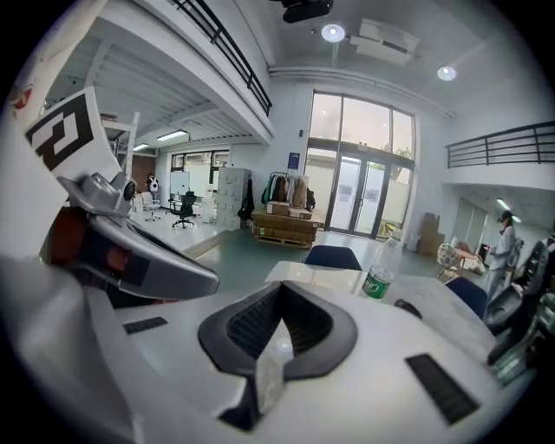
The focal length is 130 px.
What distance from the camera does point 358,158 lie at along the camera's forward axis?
310.5 cm

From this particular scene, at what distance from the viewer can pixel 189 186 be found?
13.486ft

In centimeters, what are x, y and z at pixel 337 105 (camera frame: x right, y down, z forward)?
(164.8, -323.6, 290.9)

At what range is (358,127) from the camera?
9.534 ft

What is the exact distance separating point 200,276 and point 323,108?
4.514 meters

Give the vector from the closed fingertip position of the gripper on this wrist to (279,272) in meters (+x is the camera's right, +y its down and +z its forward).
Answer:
(0.002, 0.218, 0.502)

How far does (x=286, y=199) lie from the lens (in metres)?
3.154

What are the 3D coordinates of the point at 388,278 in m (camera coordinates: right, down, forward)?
(0.345, 0.199, 0.327)

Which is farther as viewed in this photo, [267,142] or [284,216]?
[267,142]

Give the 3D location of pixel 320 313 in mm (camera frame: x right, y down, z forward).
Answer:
(23, 55, 64)

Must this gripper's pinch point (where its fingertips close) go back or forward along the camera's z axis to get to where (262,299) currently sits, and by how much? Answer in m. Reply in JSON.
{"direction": "back", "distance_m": 0.028}

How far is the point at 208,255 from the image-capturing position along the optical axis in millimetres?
2060

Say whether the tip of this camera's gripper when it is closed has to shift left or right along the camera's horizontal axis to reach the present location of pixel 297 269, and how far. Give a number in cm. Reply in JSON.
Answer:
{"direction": "right", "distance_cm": 9.7}

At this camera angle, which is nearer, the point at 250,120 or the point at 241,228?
the point at 250,120

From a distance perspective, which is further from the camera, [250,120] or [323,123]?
[323,123]

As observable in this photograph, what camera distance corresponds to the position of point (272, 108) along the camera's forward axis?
3132 millimetres

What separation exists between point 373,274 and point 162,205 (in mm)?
6748

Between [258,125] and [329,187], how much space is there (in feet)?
7.905

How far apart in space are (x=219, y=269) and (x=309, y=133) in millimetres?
3766

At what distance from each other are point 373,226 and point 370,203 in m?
0.687

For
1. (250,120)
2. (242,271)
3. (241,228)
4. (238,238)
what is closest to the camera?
(242,271)

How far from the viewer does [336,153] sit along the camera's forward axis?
324.4 cm

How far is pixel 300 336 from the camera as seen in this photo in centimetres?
7.7

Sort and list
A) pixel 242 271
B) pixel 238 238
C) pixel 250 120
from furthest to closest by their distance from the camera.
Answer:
pixel 238 238
pixel 250 120
pixel 242 271

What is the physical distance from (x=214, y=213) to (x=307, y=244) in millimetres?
2974

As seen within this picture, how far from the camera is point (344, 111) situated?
2.908 meters

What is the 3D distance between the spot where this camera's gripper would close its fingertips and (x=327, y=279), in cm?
59.5
